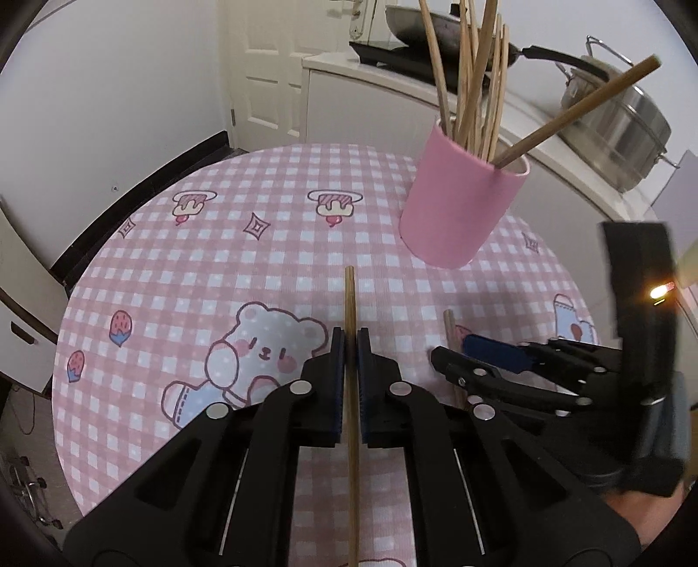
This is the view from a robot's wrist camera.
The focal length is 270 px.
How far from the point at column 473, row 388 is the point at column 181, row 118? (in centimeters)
163.2 centimetres.

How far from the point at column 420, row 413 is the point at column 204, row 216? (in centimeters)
24.6 centimetres.

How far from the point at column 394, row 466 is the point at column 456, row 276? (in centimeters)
16.1 centimetres.

